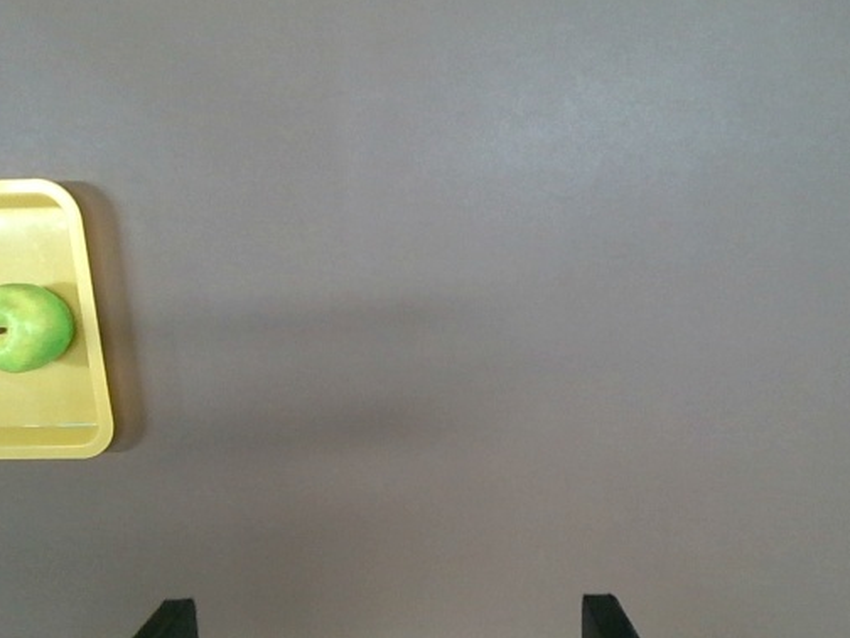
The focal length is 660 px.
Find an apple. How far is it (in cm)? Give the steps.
Pixel: (19, 324)
Opposite edges: (19, 284), (19, 372)
Apparent span = 372 − 284 = 88 px
Real span ≈ 7.8 cm
Distance = focal length × real span ÷ apparent span = 660 × 7.8 ÷ 88 = 58.5 cm
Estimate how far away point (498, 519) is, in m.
0.656
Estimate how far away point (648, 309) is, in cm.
59.5
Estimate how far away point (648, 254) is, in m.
0.583
